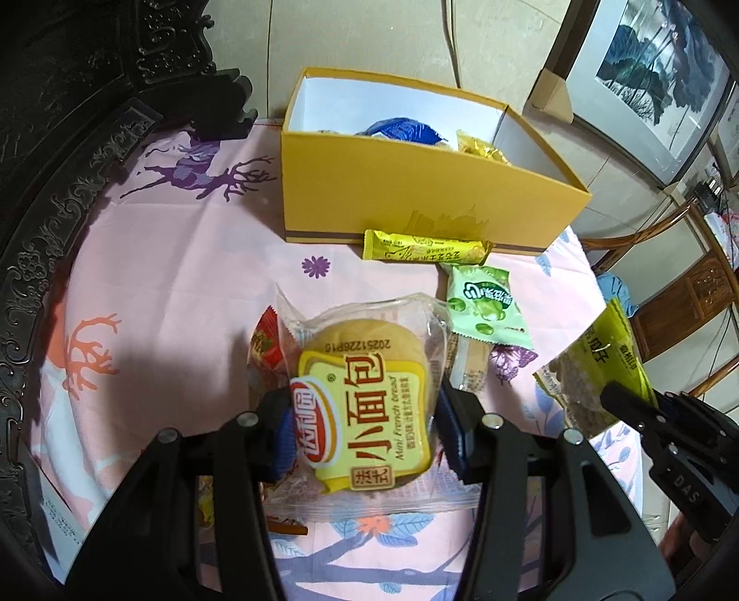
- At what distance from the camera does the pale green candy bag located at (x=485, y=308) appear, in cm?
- 24.3 cm.
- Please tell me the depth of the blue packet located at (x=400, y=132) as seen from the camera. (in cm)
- 31.1 cm.
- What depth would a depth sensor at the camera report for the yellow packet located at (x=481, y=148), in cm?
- 27.5 cm.
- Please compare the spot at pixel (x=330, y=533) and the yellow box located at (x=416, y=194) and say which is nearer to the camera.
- The spot at pixel (x=330, y=533).
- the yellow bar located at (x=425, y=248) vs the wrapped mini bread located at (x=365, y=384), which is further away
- The yellow bar.
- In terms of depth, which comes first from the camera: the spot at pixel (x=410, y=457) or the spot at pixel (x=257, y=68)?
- The spot at pixel (x=410, y=457).
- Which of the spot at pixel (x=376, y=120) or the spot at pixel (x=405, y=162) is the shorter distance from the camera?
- The spot at pixel (x=405, y=162).
